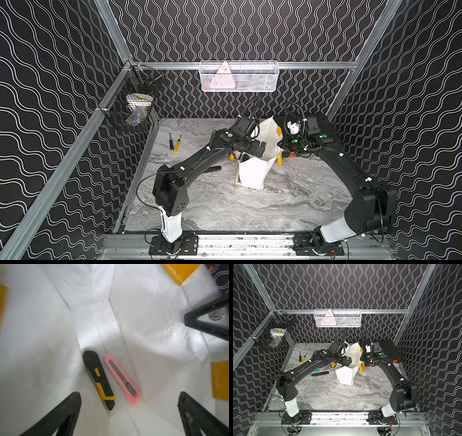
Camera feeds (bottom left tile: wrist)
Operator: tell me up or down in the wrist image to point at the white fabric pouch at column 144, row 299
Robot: up
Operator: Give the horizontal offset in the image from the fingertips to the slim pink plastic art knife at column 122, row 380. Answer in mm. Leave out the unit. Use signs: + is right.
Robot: -21
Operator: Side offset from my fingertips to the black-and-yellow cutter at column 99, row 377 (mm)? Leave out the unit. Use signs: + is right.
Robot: -78
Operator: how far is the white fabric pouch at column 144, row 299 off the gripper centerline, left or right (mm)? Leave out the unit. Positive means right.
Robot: 26
